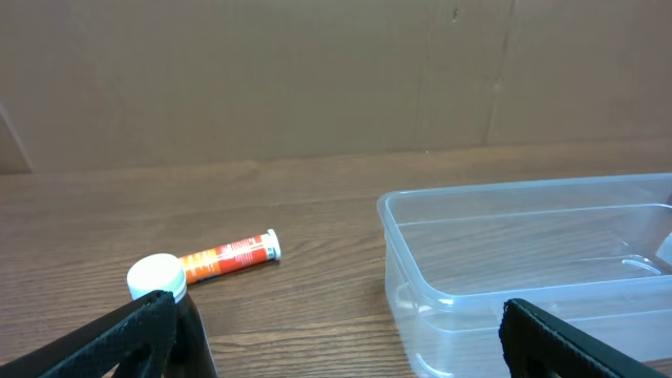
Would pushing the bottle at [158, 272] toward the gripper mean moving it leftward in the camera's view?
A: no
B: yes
A
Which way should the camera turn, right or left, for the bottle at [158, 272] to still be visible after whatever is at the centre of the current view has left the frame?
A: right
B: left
B
